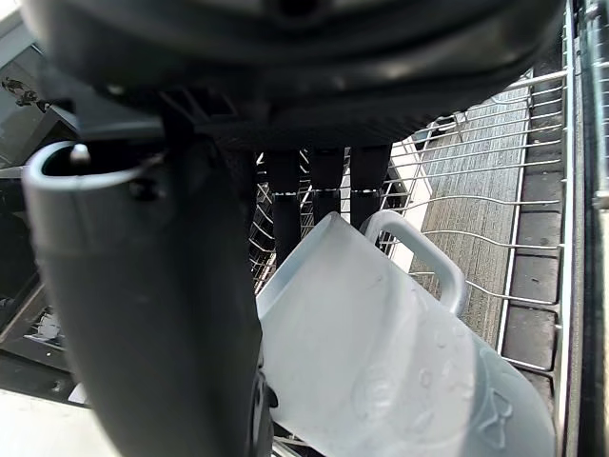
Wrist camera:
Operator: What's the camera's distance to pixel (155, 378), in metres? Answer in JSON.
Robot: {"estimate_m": 0.048}
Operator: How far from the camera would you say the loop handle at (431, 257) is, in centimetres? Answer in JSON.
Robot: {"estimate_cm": 14.2}
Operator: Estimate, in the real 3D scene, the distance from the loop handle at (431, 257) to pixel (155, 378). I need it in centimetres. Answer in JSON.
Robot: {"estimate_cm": 12.8}
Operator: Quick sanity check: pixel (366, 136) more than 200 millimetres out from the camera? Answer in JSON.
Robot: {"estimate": false}
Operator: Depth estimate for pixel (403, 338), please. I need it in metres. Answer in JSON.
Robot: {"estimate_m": 0.089}
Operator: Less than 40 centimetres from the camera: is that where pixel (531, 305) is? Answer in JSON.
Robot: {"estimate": true}
